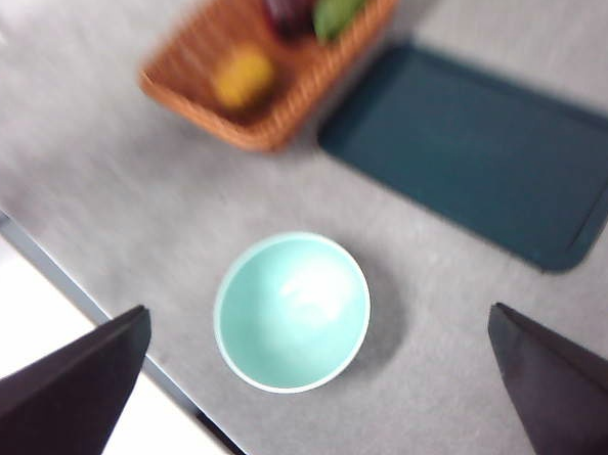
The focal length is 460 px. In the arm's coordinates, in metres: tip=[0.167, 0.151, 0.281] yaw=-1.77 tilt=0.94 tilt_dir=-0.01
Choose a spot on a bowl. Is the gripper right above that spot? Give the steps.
Bowl: at (292, 314)
Where the gripper would land: (407, 429)
Gap right in the image ≈ -0.087 m
Gap up in the image ≈ 0.088 m
Image right, in the arm's axes = (cos(yaw), sin(yaw)) = (cos(-1.77), sin(-1.77)) = (-0.198, -0.980)
Image up, in the arm's axes = (-sin(yaw), cos(yaw)) = (0.980, -0.198)
Move = gap right × image right + gap up × image up = -0.087 × (-0.198, -0.980) + 0.088 × (0.980, -0.198) = (0.103, 0.068) m
Goal = tip + move = (0.167, 0.151) + (0.103, 0.068) = (0.270, 0.219) m
Length of the move = √(0.103² + 0.068²) = 0.123 m
Lined up (within 0.02 m)? 0.123 ≥ 0.02, so no
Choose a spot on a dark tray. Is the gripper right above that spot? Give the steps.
Dark tray: at (530, 169)
Where the gripper would land: (407, 429)
Gap right in the image ≈ 0.129 m
Gap up in the image ≈ 0.208 m
Image right, in the arm's axes = (cos(yaw), sin(yaw)) = (cos(-1.77), sin(-1.77)) = (-0.198, -0.980)
Image up, in the arm's axes = (-sin(yaw), cos(yaw)) = (0.980, -0.198)
Move = gap right × image right + gap up × image up = 0.129 × (-0.198, -0.980) + 0.208 × (0.980, -0.198) = (0.178, -0.168) m
Goal = tip + move = (0.167, 0.151) + (0.178, -0.168) = (0.345, -0.017) m
Length of the move = √(0.178² + (-0.168)²) = 0.245 m
Lined up (within 0.02 m)? 0.245 ≥ 0.02, so no
